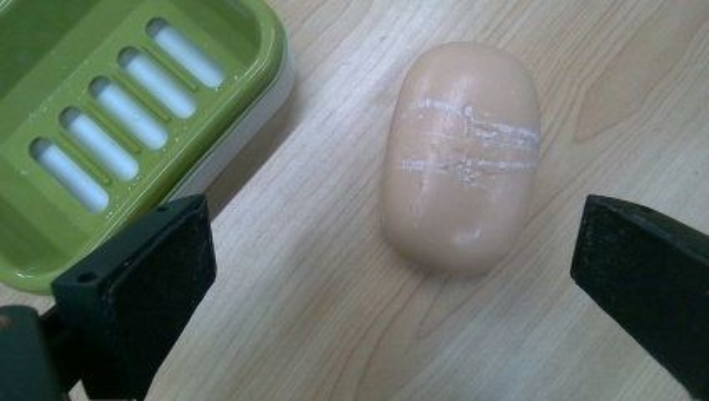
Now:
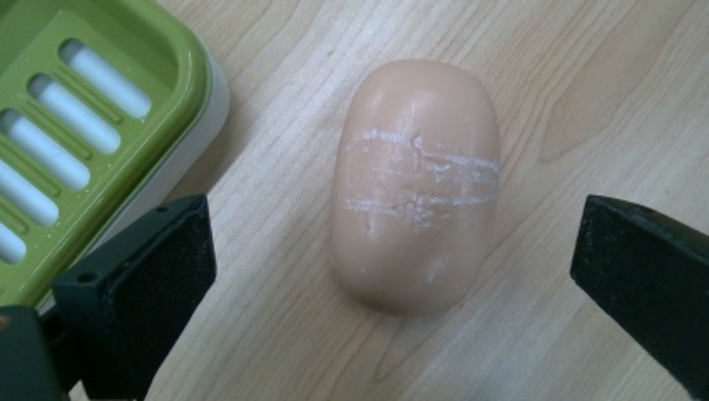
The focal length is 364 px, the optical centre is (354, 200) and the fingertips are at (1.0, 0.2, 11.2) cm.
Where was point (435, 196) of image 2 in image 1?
[483, 159]
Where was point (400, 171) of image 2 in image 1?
[451, 136]
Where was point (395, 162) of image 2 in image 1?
[447, 128]
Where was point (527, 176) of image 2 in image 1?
[562, 154]
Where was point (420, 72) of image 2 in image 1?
[469, 52]
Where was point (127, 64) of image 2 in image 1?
[205, 40]
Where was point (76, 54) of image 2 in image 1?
[159, 31]
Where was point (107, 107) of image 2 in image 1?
[186, 77]
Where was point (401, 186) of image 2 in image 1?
[452, 149]
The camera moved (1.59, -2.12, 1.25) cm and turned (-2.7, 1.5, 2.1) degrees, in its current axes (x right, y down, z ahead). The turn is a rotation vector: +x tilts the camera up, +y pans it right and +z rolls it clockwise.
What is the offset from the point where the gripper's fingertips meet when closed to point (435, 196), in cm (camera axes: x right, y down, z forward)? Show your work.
Same point in image 1: (483, 159)
Lens distortion: small
With the camera's turn undone = (483, 159) rotated by (2.7, -1.5, -2.1) degrees = (471, 137)
Shift in y = 137 - 196 = -59 px
Pixels from centre = 137 - 200 = -63 px
Depth = (focal length * move down - pixels from centre * move ahead) / shift = (364 * (-2.12) - (-63) * 1.25) / (-59) = (-771.68 - (-78.75)) / (-59) = -692.93 / (-59) = 11.7 cm
Right of the camera = (x - centre x) * depth / focal length = (435 - 354) * 11.7 / 364 = 2.6 cm
Down from the camera = (y - centre y) * depth / focal length = (196 - 200) * 11.7 / 364 = -0.1 cm
Offset = (right, down, depth) - fingertips = (2.6, -0.1, 11.7) - (1.0, 0.2, 11.2) = (1.6, -0.3, 0.5) cm
Between the fingers? maybe
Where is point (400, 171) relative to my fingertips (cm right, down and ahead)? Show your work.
Same point in image 1: (451, 136)
Lens distortion: small
With the camera's turn undone = (451, 136) rotated by (2.7, -1.5, -2.1) degrees = (439, 115)
Shift in y = 115 - 171 = -56 px
Pixels from centre = 115 - 200 = -85 px
Depth = (focal length * move down - pixels from centre * move ahead) / shift = (364 * (-2.12) - (-85) * 1.25) / (-56) = (-771.68 - (-106.25)) / (-56) = -665.43 / (-56) = 11.9 cm
Right of the camera = (x - centre x) * depth / focal length = (400 - 354) * 11.9 / 364 = 1.5 cm
Down from the camera = (y - centre y) * depth / focal length = (171 - 200) * 11.9 / 364 = -0.9 cm
Offset = (right, down, depth) - fingertips = (1.5, -0.9, 11.9) - (1.0, 0.2, 11.2) = (0.5, -1.1, 0.7) cm
Between the fingers? maybe
